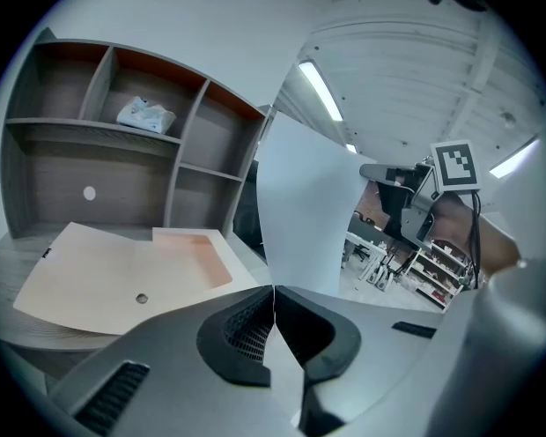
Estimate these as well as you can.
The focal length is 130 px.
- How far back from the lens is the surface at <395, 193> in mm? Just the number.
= 182
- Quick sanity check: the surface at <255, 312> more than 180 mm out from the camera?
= No
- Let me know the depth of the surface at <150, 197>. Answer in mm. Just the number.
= 404
